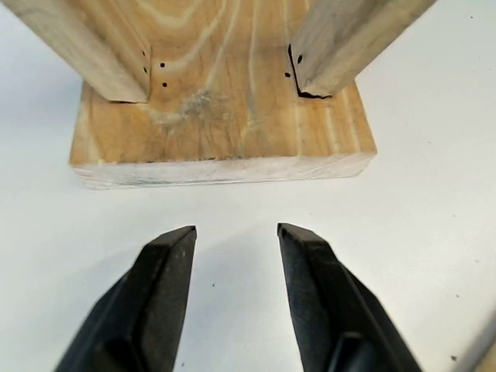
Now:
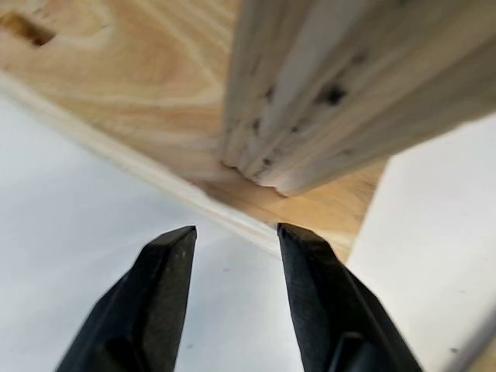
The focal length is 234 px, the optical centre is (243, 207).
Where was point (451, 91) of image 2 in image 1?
moved
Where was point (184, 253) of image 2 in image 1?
on the gripper
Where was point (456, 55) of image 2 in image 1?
moved
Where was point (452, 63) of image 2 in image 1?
moved
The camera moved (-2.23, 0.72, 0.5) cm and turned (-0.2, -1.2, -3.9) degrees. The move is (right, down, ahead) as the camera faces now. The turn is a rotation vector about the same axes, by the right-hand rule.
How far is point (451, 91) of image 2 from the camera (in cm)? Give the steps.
Same point in image 1: it moved, so can't triangulate
Depth ≈ 4.9 cm
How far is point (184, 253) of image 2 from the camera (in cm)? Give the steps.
Same point in image 1: it moves with the camera, so can't triangulate
Depth ≈ 8.6 cm
